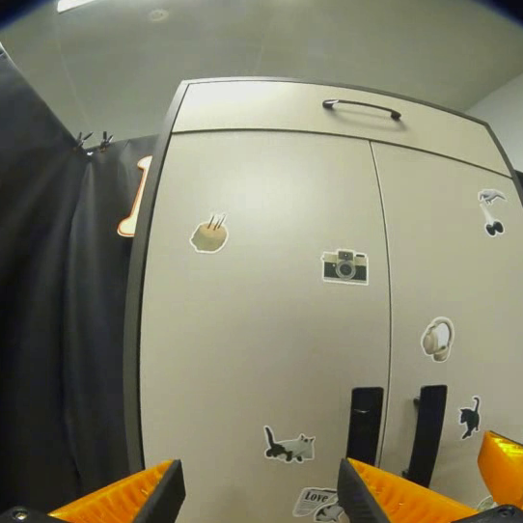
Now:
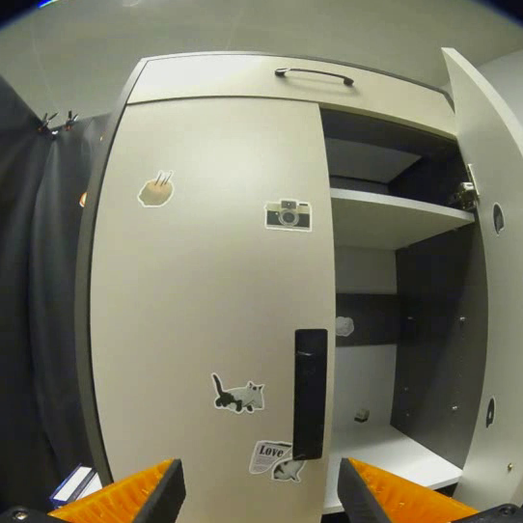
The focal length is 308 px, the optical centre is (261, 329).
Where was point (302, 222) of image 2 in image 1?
[359, 275]
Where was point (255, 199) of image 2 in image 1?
[311, 248]
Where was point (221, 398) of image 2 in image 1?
[272, 448]
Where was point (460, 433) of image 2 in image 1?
hidden
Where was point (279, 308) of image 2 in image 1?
[334, 363]
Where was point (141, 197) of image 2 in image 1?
[193, 241]
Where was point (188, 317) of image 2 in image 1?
[243, 370]
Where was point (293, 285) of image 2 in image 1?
[350, 340]
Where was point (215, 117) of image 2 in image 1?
[267, 154]
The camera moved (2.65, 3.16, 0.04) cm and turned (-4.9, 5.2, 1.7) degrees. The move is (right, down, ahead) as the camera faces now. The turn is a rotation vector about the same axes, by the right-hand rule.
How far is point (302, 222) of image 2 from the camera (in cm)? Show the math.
Match in image 1: (359, 275)
Lens distortion: too large to triangulate
Depth by eye: about 28.6 cm
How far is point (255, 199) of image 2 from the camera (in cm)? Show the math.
Match in image 1: (311, 248)
Lens distortion: too large to triangulate
Depth by eye: about 28.1 cm
